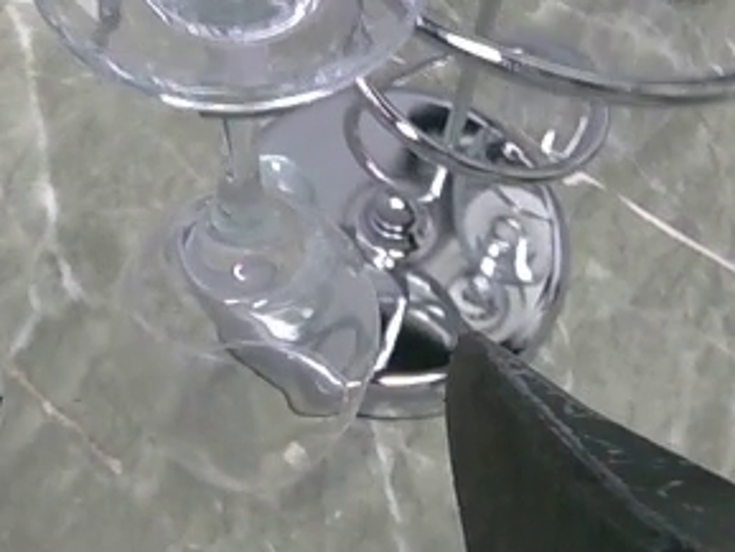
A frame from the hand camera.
Say the depth of pixel (36, 283). Roughly is fine.
Its depth is about 16 inches.

Depth of pixel (703, 423) from the viewer? Roughly is fine.
It's about 16 inches away.

In terms of distance from the camera, by what margin does pixel (387, 194) exceed pixel (250, 298)? Roughly is fine.
6 inches more distance.

how far pixel (250, 298) from pixel (166, 192)
Roughly is fine.
Best guess: 7 inches.

At what distance from the camera does pixel (113, 385) appear? Roughly is fine.
15 inches from the camera.

How far is pixel (423, 471) from me, looking through this camera? Roughly is fine.
Its depth is about 15 inches.

